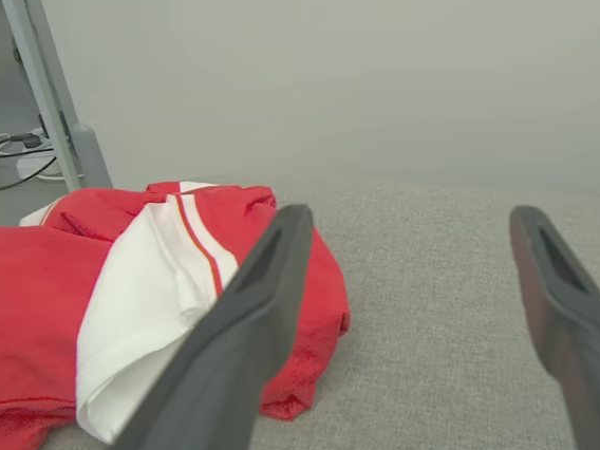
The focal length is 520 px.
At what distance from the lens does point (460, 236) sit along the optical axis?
14.80 inches

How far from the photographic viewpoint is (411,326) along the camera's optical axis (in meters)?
0.30

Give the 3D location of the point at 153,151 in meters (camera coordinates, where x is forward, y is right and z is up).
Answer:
(0.921, -0.232, 0.122)

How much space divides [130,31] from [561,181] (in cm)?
65.9

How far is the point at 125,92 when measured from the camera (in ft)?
2.87

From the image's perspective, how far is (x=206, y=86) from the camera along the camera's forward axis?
80.9cm

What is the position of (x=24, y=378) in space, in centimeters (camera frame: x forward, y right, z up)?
(28.6, -12.7, -7.3)

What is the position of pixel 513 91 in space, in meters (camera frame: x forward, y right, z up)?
(0.631, 0.277, 0.175)

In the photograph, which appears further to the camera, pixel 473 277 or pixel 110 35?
pixel 110 35

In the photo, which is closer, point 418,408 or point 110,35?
point 418,408

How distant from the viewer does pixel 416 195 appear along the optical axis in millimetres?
442

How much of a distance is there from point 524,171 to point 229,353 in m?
0.70

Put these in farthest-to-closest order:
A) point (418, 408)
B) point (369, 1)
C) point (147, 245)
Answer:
point (369, 1), point (147, 245), point (418, 408)

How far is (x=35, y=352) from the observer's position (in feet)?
0.92

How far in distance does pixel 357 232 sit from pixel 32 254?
0.20m

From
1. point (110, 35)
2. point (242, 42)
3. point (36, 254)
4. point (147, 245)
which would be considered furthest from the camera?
point (110, 35)

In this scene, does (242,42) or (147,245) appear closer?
(147,245)

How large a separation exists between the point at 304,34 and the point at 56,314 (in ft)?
1.73

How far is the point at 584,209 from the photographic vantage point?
393 millimetres

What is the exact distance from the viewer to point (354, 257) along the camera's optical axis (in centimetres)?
37.1

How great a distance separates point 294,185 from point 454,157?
1.082 ft

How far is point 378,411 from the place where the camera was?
0.864ft

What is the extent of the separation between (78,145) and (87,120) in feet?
0.15
